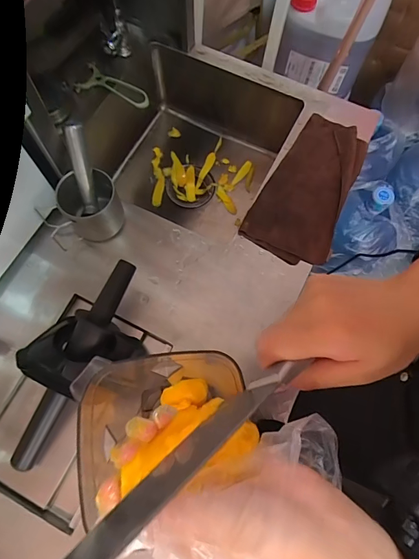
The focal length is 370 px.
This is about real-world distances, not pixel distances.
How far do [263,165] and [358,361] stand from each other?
723 mm

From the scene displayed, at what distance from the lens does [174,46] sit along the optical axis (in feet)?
2.59

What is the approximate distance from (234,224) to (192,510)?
682 mm

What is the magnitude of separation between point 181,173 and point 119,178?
0.467ft

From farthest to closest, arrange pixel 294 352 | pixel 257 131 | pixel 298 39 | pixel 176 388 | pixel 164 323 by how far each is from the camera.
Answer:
pixel 298 39
pixel 257 131
pixel 164 323
pixel 176 388
pixel 294 352

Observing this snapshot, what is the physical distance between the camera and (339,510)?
20.2 centimetres

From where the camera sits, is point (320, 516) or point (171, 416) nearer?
point (320, 516)

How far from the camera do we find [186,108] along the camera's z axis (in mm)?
886

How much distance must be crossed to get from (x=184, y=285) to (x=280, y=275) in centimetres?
15.8

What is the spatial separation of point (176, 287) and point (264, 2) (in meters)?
1.16

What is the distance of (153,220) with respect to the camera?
2.052 ft

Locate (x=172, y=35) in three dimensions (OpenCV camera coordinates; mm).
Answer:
(-77, -507, 767)

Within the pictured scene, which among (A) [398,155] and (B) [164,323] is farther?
(A) [398,155]

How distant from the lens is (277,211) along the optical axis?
634 mm

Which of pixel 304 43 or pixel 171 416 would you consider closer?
pixel 171 416

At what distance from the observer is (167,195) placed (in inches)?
33.69

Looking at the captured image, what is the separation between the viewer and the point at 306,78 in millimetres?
1200

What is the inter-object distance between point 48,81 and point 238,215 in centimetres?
44.8

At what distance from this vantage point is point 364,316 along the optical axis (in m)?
0.24

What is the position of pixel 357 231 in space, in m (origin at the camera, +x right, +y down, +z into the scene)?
(0.423, -0.138, 1.056)

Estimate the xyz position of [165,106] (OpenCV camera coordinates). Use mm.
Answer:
(-109, -426, 907)

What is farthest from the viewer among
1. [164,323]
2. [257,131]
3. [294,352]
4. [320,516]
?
[257,131]

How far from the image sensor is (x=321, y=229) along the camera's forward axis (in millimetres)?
626
